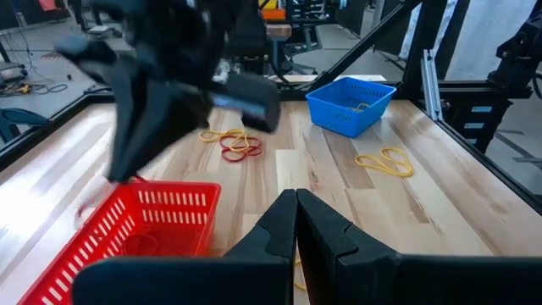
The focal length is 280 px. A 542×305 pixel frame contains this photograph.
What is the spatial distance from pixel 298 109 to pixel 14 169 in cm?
48.9

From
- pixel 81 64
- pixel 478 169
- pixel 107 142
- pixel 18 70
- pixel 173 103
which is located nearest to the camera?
pixel 173 103

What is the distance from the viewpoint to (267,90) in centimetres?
17.5

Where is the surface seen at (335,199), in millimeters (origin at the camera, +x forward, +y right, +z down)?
(353, 81, 58)

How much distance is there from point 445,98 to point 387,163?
33.3 cm

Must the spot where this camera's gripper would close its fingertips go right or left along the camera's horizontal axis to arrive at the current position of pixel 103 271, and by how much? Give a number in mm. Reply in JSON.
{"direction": "left", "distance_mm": 32}

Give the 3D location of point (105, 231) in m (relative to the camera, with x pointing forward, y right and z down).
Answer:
(0.263, -0.162, 0.074)

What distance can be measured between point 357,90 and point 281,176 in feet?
0.98

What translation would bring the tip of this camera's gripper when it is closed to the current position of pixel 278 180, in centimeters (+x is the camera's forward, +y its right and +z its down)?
(27.8, -0.3, 1.7)

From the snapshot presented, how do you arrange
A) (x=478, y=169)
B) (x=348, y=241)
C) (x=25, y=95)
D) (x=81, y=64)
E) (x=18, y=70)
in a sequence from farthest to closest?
(x=18, y=70), (x=25, y=95), (x=478, y=169), (x=81, y=64), (x=348, y=241)

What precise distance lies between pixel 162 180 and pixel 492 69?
2743 millimetres

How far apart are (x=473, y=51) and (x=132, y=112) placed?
121.58 inches

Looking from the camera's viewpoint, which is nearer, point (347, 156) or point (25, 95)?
point (347, 156)

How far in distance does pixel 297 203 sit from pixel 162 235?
0.26 metres

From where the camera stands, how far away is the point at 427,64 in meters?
0.56

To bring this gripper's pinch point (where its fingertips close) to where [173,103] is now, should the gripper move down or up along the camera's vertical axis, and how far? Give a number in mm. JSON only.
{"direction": "up", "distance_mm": 55}

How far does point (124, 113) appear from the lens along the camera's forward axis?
0.20 meters

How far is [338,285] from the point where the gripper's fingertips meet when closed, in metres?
0.05

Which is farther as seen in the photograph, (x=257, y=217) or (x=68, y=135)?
(x=68, y=135)

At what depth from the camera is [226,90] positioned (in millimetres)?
183

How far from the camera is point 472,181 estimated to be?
381 millimetres

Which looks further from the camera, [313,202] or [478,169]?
[478,169]

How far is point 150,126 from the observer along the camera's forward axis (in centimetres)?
19.3

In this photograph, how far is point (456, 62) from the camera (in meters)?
2.71

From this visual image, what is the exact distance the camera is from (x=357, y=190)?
1.206 feet

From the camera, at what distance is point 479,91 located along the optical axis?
2.022ft

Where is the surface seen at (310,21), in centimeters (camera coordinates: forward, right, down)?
(165.2, 22.7, -80.5)
